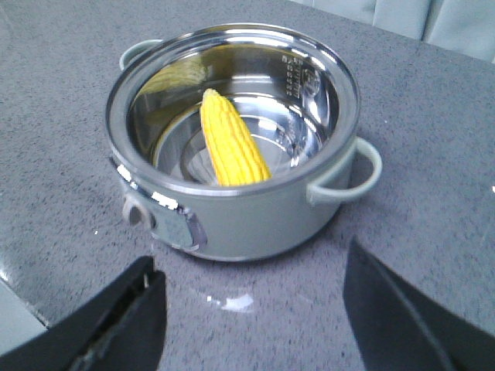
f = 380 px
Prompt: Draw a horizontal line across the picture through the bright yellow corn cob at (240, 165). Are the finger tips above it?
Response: No.

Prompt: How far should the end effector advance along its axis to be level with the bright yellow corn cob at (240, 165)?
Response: The bright yellow corn cob at (240, 165) is 0.241 metres ahead.

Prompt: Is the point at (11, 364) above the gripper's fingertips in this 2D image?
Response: No.

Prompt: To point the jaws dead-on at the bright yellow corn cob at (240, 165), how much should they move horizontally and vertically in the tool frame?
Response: The sideways and vertical offset from the gripper's axis to the bright yellow corn cob at (240, 165) is 0.009 metres to the left and 0.045 metres down.

